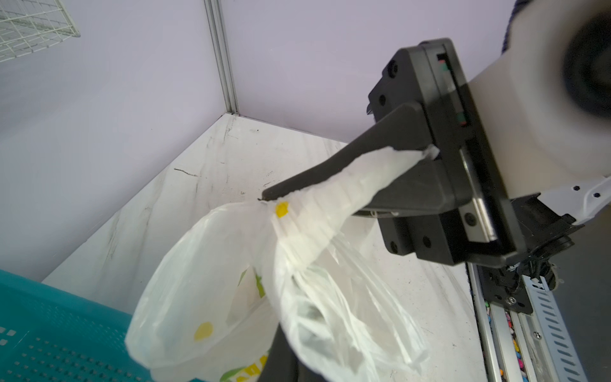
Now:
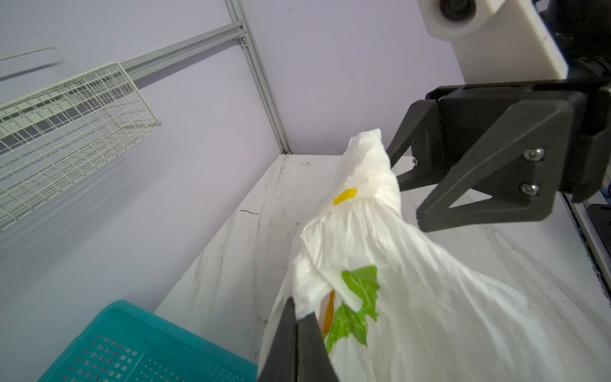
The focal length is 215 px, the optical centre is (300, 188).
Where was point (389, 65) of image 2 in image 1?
[354, 52]
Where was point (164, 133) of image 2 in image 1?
[72, 47]
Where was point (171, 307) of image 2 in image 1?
[72, 276]
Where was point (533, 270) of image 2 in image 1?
hidden
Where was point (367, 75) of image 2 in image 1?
[332, 55]
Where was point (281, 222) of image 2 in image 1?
[223, 188]
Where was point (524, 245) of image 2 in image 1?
hidden
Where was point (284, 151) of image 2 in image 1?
[230, 110]
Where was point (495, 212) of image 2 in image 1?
moved
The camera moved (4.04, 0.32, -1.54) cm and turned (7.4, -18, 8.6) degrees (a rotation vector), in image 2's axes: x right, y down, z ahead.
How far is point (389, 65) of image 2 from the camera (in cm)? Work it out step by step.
Same point in image 1: (354, 52)
Lens distortion: small, but non-square pixels can throw off triangulation
Depth ≈ 54.2 cm
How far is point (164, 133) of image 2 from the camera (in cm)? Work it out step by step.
Same point in image 1: (72, 47)
Lens distortion: small, but non-square pixels can throw off triangulation
Depth ≈ 48.2 cm
